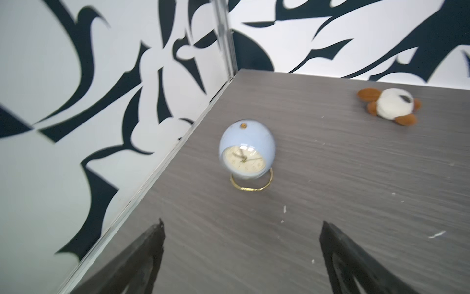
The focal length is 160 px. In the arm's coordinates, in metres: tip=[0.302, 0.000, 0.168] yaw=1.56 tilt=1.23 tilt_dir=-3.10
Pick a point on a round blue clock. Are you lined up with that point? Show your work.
Round blue clock: pixel (246, 152)
Going straight down, the gripper lands at: (255, 276)
Error right in the image ~ 0.001 m
Error up in the image ~ 0.122 m
Image right, in the arm's axes = (cos(yaw), sin(yaw)) = (cos(1.56), sin(1.56)) = (0.011, 1.000)
Image up, in the arm's axes = (-sin(yaw), cos(yaw)) = (-1.000, 0.011)
Move = error right * image right + error up * image up = 0.001 * (0.011, 1.000) + 0.122 * (-1.000, 0.011) = (-0.122, 0.002) m
Target = tip + move = (0.302, 0.000) + (-0.122, 0.002) = (0.180, 0.002) m
Distance to move = sqrt((-0.122)**2 + 0.002**2) = 0.122 m
Lined up (within 0.02 m)? 0.122 >= 0.02, so no
